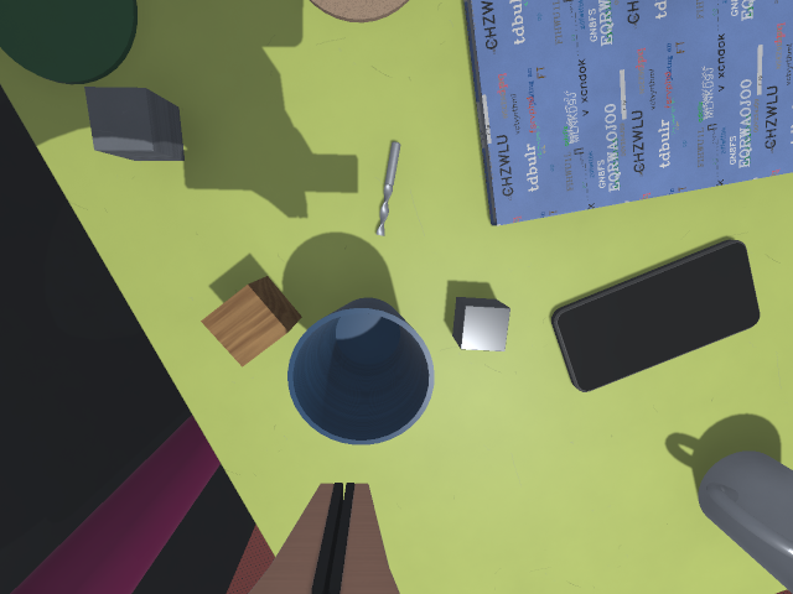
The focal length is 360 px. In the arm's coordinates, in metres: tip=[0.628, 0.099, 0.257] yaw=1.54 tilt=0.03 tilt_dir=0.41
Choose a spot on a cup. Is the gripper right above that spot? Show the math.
Cup: pixel (361, 374)
Where the gripper would land: (369, 320)
Gap right in the image ~ -0.006 m
Gap up in the image ~ -0.038 m
Image right, in the arm's axes = (cos(yaw), sin(yaw)) = (cos(1.54), sin(1.54)) = (0.031, 1.000)
Image up, in the arm's axes = (-sin(yaw), cos(yaw)) = (-1.000, 0.031)
Move = gap right * image right + gap up * image up = -0.006 * (0.031, 1.000) + (-0.038) * (-1.000, 0.031) = (0.038, -0.007) m
Goal = tip + move = (0.628, 0.099) + (0.038, -0.007) = (0.666, 0.092) m
Length of the move = sqrt(0.038**2 + (-0.007)**2) = 0.039 m
Lined up (within 0.02 m)? 0.039 >= 0.02, so no
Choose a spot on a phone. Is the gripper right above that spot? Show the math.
Phone: pixel (657, 316)
Where the gripper would land: (369, 320)
Gap right in the image ~ 0.223 m
Gap up in the image ~ 0.008 m
Image right, in the arm's axes = (cos(yaw), sin(yaw)) = (cos(1.54), sin(1.54)) = (0.031, 1.000)
Image up, in the arm's axes = (-sin(yaw), cos(yaw)) = (-1.000, 0.031)
Move = gap right * image right + gap up * image up = 0.223 * (0.031, 1.000) + 0.008 * (-1.000, 0.031) = (-0.001, 0.223) m
Goal = tip + move = (0.628, 0.099) + (-0.001, 0.223) = (0.627, 0.322) m
Length of the move = sqrt((-0.001)**2 + 0.223**2) = 0.223 m
Lined up (within 0.02 m)? 0.223 >= 0.02, so no
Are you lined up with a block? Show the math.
Block: pixel (252, 319)
Where the gripper would land: (369, 320)
Gap right in the image ~ -0.075 m
Gap up in the image ~ 0.009 m
Image right, in the arm's axes = (cos(yaw), sin(yaw)) = (cos(1.54), sin(1.54)) = (0.031, 1.000)
Image up, in the arm's axes = (-sin(yaw), cos(yaw)) = (-1.000, 0.031)
Move = gap right * image right + gap up * image up = -0.075 * (0.031, 1.000) + 0.009 * (-1.000, 0.031) = (-0.011, -0.075) m
Goal = tip + move = (0.628, 0.099) + (-0.011, -0.075) = (0.617, 0.024) m
Length of the move = sqrt((-0.011)**2 + (-0.075)**2) = 0.076 m
Lined up (within 0.02 m)? 0.076 >= 0.02, so no
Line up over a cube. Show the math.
Cube: pixel (481, 323)
Where the gripper would land: (369, 320)
Gap right in the image ~ 0.079 m
Gap up in the image ~ 0.006 m
Image right, in the arm's axes = (cos(yaw), sin(yaw)) = (cos(1.54), sin(1.54)) = (0.031, 1.000)
Image up, in the arm's axes = (-sin(yaw), cos(yaw)) = (-1.000, 0.031)
Move = gap right * image right + gap up * image up = 0.079 * (0.031, 1.000) + 0.006 * (-1.000, 0.031) = (-0.004, 0.079) m
Goal = tip + move = (0.628, 0.099) + (-0.004, 0.079) = (0.624, 0.178) m
Length of the move = sqrt((-0.004)**2 + 0.079**2) = 0.079 m
Lined up to begin with (within 0.02 m)? 0.079 >= 0.02, so no
